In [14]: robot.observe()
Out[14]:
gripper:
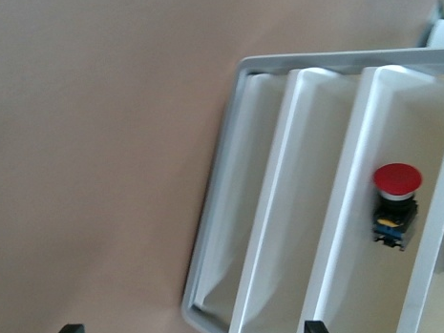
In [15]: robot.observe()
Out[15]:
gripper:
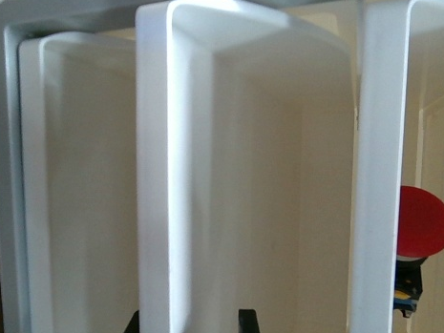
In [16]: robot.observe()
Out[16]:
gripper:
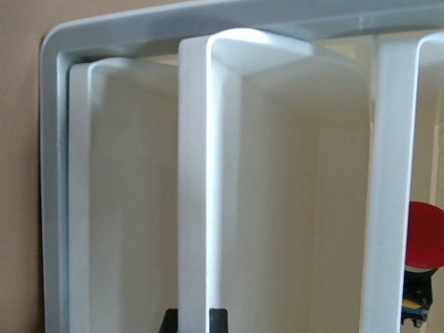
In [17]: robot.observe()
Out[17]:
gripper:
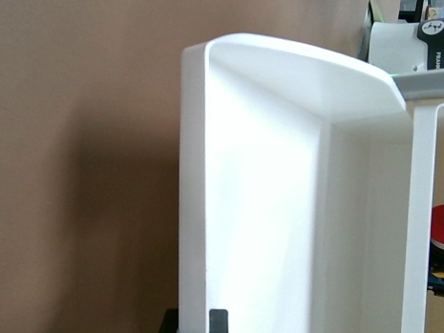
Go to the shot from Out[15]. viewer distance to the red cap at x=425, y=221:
15.6 cm
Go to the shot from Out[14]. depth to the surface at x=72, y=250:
30.1 cm
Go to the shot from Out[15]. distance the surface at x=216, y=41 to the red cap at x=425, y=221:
11.4 cm
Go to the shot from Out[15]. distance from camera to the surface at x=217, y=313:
15.7 cm
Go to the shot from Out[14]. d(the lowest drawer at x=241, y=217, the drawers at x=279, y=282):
8.6 cm
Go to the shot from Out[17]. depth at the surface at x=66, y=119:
19.0 cm
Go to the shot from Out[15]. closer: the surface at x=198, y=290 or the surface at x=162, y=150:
the surface at x=162, y=150
